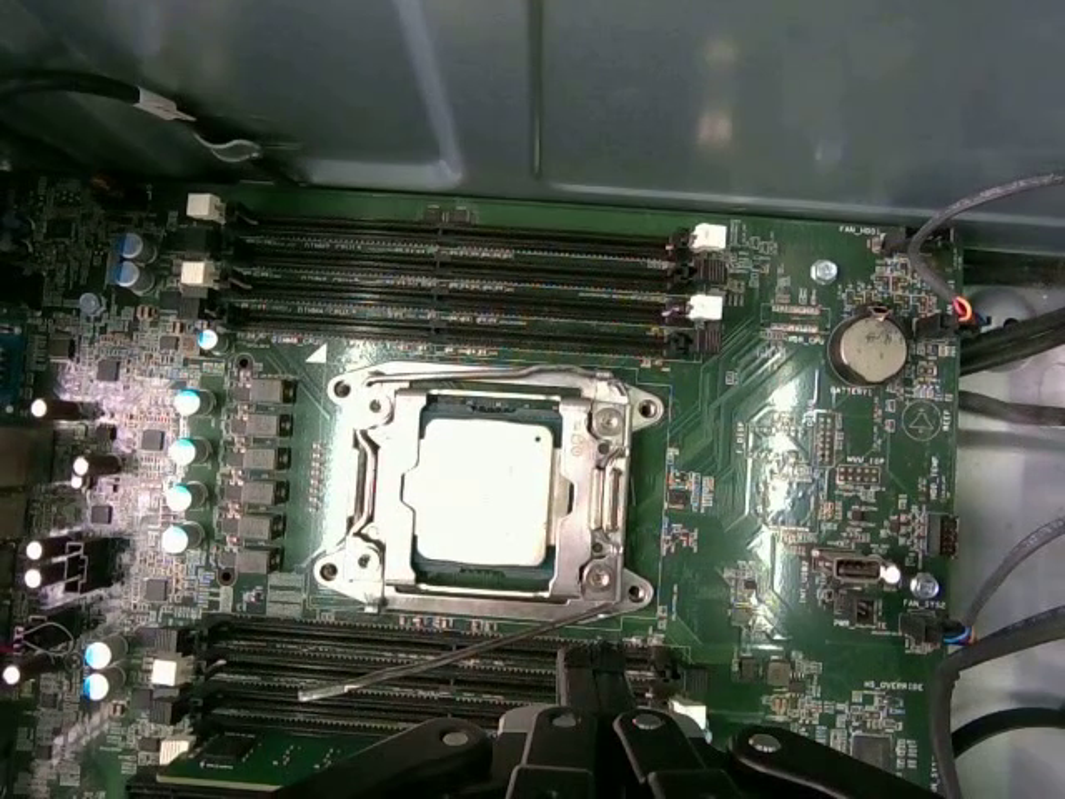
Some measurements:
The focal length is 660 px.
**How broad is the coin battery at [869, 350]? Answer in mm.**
23 millimeters

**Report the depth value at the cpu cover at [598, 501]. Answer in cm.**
19.4 centimeters

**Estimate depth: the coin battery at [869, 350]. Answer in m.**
0.196 meters

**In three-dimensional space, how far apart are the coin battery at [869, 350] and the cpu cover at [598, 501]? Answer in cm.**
9.3 centimeters

